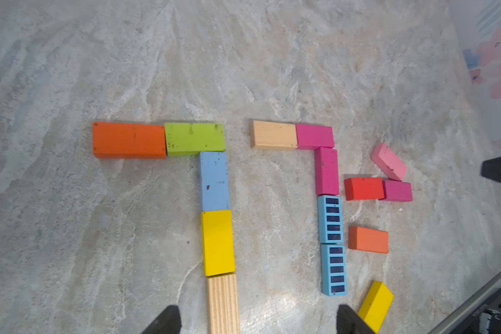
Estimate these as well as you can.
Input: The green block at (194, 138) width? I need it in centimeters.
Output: 3.2 cm
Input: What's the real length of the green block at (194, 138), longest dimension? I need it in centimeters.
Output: 6.0 cm
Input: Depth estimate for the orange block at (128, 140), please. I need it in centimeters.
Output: 20.5 cm
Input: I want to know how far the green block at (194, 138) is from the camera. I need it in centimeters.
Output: 22.8 cm
